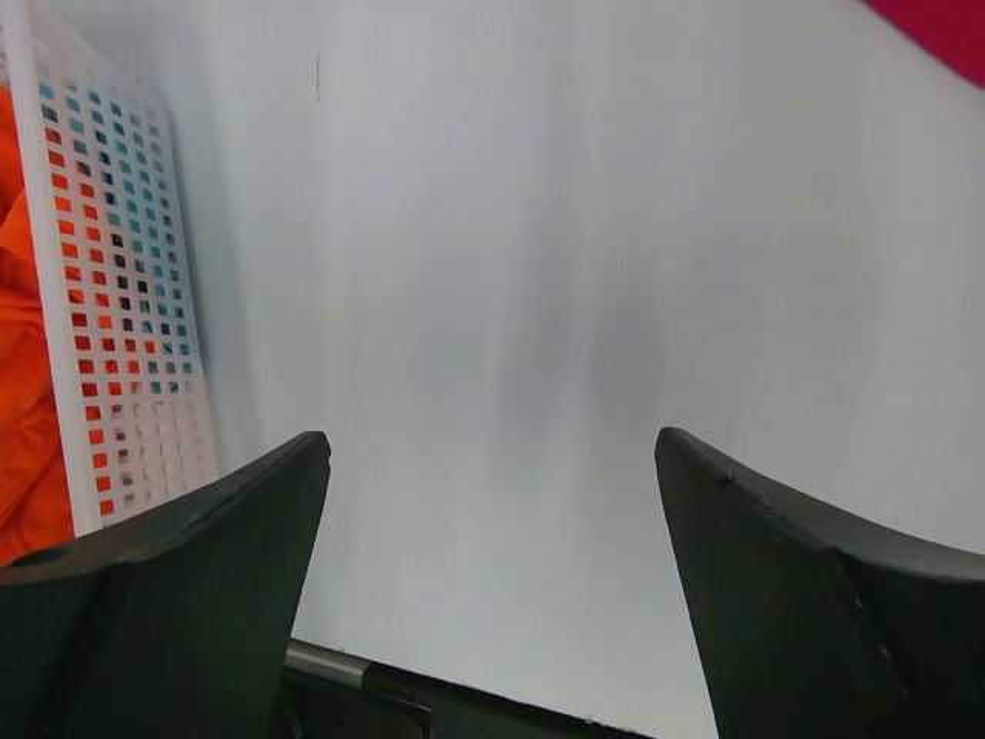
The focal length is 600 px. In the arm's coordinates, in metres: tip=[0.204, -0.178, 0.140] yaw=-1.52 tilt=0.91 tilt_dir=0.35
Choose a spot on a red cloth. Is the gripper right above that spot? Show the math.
Red cloth: at (945, 26)
Where the gripper would land: (597, 407)
Gap right in the image ≈ 0.128 m
Gap up in the image ≈ 0.141 m
Image right, in the arm's axes = (cos(yaw), sin(yaw)) = (cos(-1.52), sin(-1.52)) = (0.051, -0.999)
Image up, in the arm's axes = (-sin(yaw), cos(yaw)) = (0.999, 0.051)
Move = gap right * image right + gap up * image up = 0.128 * (0.051, -0.999) + 0.141 * (0.999, 0.051) = (0.147, -0.121) m
New position = tip + move = (0.204, -0.178) + (0.147, -0.121) = (0.351, -0.299) m
Length of the move = sqrt(0.147^2 + (-0.121)^2) = 0.190 m
Lined up (within 0.02 m)? 0.190 >= 0.02, so no
